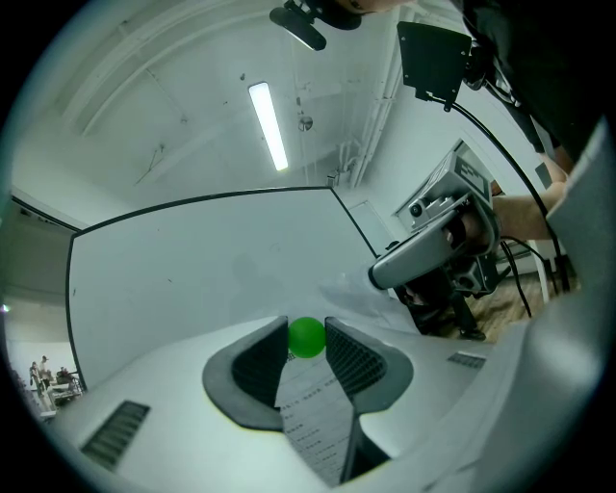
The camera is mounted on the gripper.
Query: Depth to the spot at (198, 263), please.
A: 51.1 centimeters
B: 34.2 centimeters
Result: B
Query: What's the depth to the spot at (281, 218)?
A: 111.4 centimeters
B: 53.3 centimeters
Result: B
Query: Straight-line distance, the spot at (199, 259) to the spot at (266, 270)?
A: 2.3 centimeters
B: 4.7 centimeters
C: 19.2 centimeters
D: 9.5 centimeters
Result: C
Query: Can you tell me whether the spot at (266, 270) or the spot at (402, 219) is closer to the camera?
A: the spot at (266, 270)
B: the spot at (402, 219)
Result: A
